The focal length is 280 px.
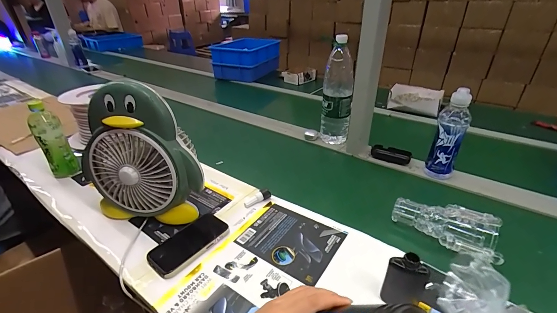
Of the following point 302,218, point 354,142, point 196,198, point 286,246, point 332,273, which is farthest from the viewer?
point 354,142

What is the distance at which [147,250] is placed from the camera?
0.55 metres

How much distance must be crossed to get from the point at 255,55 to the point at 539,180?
4.189 feet

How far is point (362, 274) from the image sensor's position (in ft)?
1.68

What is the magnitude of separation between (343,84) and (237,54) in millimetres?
813

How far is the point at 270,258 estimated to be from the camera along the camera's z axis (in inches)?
21.14

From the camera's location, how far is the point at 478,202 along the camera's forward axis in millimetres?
713

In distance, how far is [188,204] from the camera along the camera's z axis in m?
0.61

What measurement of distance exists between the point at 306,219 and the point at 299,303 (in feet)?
1.03

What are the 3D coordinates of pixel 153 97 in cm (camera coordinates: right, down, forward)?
(-23.2, -11.0, 52.2)

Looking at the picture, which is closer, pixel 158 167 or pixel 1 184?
pixel 158 167

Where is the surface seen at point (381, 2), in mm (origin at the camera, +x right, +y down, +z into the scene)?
(229, -343, 630)

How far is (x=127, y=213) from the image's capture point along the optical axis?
627mm

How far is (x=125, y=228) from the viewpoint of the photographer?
2.024 ft

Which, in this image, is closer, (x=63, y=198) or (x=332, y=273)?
(x=332, y=273)

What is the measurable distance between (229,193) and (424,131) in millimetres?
792

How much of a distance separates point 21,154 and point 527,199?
1.44 m

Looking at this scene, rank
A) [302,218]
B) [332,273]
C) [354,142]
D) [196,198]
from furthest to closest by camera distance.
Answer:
[354,142]
[196,198]
[302,218]
[332,273]

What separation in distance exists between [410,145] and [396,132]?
0.07 meters

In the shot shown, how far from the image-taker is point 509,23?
2164 mm

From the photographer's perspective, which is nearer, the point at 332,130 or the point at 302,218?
the point at 302,218

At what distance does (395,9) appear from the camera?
7.729ft

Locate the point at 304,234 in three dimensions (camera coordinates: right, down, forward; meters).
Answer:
(0.054, 0.161, 0.581)
